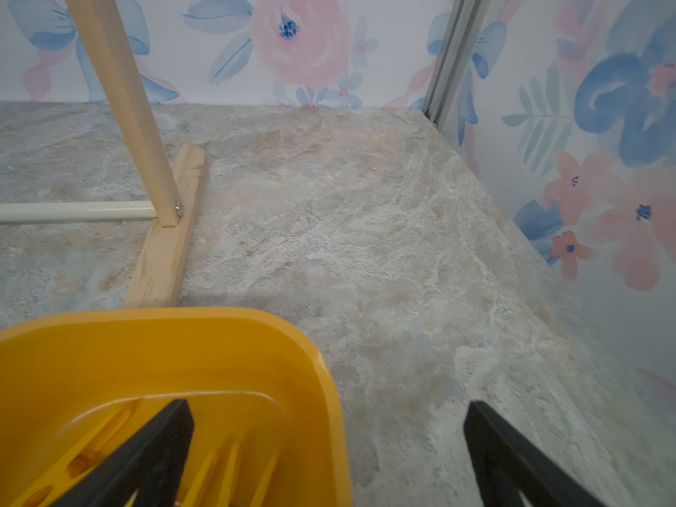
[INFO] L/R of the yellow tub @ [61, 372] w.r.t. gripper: Left.
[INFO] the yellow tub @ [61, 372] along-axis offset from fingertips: 1.5 inches.
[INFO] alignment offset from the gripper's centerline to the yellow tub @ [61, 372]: Left: 5.4 inches / down: 1.0 inches.
